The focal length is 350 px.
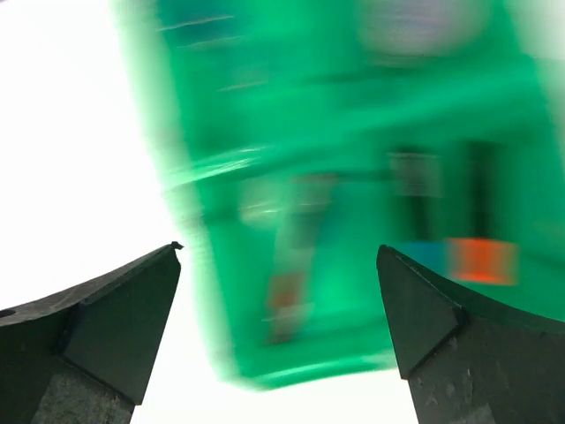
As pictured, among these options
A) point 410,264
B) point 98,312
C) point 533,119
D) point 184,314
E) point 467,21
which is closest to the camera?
point 98,312

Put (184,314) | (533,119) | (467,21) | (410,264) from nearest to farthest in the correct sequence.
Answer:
(410,264), (533,119), (467,21), (184,314)

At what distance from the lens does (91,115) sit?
32.7cm

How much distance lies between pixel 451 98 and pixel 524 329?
0.561 feet

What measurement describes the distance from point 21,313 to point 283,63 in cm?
26.9

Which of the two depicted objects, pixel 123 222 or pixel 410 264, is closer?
pixel 410 264

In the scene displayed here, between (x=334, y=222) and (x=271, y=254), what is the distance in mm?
60

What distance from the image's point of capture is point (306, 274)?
0.962 feet

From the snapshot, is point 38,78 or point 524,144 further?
point 38,78

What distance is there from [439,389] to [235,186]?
228mm

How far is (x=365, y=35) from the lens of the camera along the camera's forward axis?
26.9 cm

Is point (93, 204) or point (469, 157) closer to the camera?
point (469, 157)

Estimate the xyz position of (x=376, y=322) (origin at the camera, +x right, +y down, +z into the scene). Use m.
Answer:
(0.071, 0.093, 0.283)

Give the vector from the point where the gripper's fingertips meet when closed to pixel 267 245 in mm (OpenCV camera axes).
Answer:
(-14, 11, 148)

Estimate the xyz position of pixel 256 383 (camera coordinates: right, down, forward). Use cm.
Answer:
(-2.6, 13.2, 26.0)

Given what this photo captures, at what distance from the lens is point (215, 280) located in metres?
0.239

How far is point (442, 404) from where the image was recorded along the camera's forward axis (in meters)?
0.085

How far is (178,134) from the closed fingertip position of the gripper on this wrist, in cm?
13.4

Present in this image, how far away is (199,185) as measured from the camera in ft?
0.748

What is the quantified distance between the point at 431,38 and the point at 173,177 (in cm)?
21.5

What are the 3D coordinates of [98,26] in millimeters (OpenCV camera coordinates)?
(-182, -173, 324)

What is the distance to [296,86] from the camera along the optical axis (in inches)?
11.54

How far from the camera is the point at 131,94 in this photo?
320 millimetres

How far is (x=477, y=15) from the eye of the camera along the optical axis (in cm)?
25.2

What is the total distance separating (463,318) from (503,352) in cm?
1.5

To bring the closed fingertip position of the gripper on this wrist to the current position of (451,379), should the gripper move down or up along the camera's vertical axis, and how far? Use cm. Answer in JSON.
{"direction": "down", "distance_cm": 2.1}

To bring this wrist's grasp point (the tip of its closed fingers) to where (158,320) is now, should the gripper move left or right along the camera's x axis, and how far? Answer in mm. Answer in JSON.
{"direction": "left", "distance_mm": 43}
